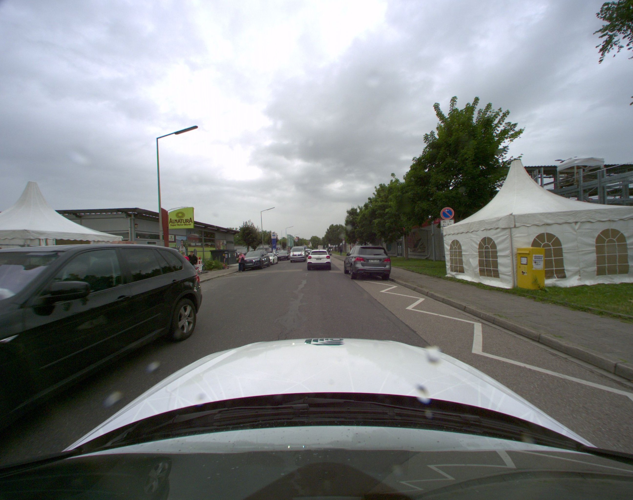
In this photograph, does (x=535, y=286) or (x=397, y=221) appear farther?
(x=397, y=221)

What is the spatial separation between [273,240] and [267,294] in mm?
54810

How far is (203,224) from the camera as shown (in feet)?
90.8

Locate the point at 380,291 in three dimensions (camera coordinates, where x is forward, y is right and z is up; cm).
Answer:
(867, 219, -154)

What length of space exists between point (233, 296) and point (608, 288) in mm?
10897

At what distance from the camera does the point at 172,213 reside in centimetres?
1906

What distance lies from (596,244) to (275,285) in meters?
12.2

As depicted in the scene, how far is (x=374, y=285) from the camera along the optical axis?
10.1m

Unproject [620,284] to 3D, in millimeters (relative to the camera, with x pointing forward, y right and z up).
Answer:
(6996, 8846, -1036)

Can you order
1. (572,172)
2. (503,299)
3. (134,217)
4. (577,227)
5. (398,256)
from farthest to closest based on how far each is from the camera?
1. (398,256)
2. (134,217)
3. (572,172)
4. (577,227)
5. (503,299)

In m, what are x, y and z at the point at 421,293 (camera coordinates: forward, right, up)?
(8.39, 3.58, -1.58)

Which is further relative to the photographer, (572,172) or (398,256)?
(398,256)

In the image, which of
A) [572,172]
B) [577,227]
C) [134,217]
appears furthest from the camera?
[134,217]

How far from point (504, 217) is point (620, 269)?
4.59 metres

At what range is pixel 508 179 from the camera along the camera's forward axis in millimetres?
9375

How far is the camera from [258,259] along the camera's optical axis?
68.0 feet

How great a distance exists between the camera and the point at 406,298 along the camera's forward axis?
747 centimetres

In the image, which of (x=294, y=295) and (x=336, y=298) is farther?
(x=294, y=295)

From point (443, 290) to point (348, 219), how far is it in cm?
3421

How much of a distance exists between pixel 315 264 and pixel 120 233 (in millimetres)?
15500

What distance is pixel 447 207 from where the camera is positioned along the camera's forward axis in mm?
13896

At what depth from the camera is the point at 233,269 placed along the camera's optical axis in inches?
888

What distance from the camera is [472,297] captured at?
6.95 m
